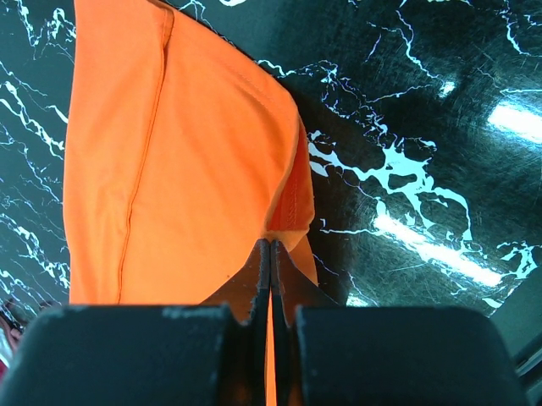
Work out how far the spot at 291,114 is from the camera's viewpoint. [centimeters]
Depth: 21.8 cm.

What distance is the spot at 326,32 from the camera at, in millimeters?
I'd estimate 198 mm.

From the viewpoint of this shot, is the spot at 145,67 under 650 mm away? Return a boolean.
true

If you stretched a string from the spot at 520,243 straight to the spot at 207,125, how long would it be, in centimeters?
22.3 cm or so.

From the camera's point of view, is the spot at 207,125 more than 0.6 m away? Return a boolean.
false

